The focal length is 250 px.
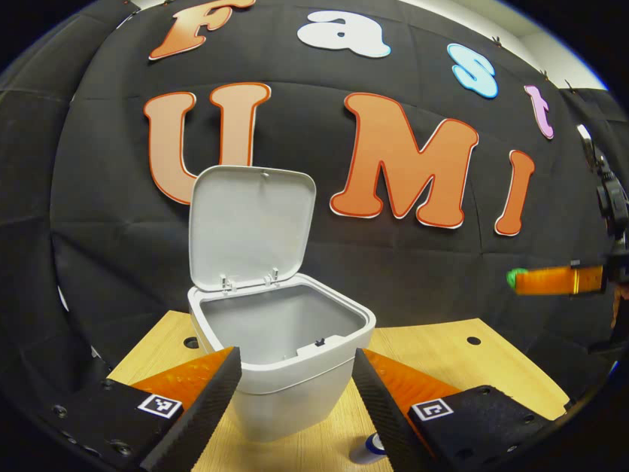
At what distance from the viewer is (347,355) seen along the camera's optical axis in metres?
0.263

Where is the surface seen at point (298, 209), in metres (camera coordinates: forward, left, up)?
(0.399, 0.027, 0.050)

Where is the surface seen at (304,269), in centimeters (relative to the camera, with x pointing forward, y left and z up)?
(57.7, 2.4, -9.3)

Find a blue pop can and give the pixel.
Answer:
(369, 447)

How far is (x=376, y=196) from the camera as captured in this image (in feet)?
1.683

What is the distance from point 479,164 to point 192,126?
71.3 cm

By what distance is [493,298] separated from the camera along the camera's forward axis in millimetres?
700

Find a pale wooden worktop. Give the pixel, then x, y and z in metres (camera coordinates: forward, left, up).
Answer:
[454,354], at (0.555, -0.432, -0.397)

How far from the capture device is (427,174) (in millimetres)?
498

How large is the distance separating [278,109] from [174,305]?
69.5cm

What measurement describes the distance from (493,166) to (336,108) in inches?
18.27

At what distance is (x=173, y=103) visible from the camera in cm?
41.2

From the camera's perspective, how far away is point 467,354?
550 mm

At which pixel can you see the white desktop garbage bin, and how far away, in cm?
(281, 369), 20.1 cm

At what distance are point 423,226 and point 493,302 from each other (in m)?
0.544

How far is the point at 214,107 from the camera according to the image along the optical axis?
16.78 inches

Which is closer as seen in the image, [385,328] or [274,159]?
[274,159]

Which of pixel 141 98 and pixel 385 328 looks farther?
pixel 385 328

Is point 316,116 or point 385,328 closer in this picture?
point 316,116

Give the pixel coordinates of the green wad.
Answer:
[516,278]

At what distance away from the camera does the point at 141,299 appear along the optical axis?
0.593 meters
